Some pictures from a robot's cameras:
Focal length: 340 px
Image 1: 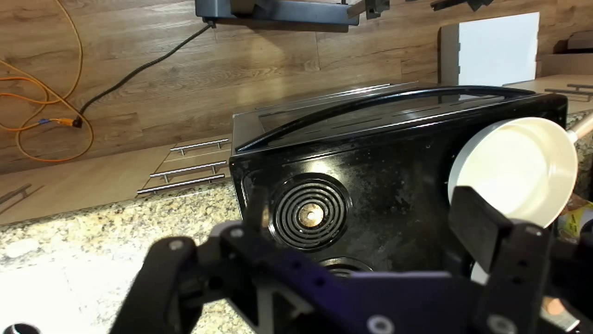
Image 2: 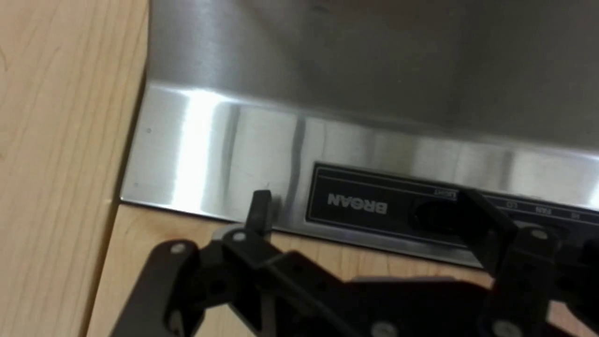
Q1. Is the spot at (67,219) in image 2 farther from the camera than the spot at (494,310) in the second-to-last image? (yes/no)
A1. yes

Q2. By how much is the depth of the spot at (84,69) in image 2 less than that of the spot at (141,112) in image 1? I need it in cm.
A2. 123 centimeters

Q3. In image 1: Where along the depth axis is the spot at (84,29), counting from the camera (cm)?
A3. ~130 centimeters

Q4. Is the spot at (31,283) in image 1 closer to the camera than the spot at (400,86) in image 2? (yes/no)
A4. no

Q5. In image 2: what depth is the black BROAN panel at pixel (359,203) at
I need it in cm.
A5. ~17 centimeters

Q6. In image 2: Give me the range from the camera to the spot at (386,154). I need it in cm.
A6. ~17 centimeters

